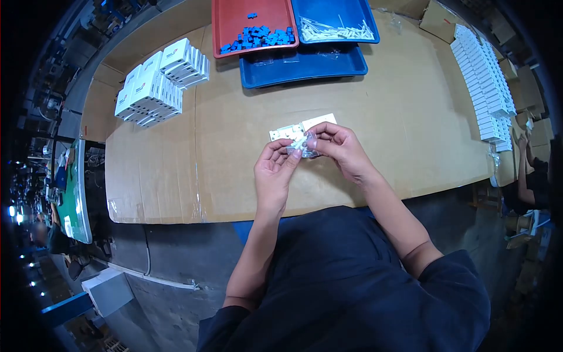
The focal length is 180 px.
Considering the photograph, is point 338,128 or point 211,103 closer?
point 338,128

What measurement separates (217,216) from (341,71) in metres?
0.551

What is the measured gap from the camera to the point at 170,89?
1.345 feet

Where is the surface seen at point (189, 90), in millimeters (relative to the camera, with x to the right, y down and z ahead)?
(-323, -302, 487)

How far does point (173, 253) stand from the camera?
4.143 ft

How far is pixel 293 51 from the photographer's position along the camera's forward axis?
0.449m

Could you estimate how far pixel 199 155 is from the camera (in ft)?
1.591

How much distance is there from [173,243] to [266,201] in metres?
1.436

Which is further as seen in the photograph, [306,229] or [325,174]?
[325,174]

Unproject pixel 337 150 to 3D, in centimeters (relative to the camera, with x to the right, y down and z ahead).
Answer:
(8.7, -5.2, 29.7)

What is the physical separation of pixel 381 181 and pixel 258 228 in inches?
9.85

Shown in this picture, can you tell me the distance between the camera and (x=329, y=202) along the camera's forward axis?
0.448 m

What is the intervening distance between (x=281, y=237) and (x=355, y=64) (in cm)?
52.8

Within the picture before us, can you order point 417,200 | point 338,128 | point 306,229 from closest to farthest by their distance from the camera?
point 338,128
point 306,229
point 417,200

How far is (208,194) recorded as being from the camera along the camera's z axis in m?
0.480

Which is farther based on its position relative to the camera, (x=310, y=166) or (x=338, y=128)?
(x=310, y=166)

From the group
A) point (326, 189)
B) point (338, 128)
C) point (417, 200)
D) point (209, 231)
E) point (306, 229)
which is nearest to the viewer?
point (338, 128)

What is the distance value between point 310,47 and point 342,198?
46.3 centimetres

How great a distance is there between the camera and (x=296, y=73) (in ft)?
1.436

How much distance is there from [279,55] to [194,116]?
32.2 cm

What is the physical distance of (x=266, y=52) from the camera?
445 millimetres

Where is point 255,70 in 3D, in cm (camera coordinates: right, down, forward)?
(-9.0, -32.4, 45.6)

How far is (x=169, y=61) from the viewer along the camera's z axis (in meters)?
0.338
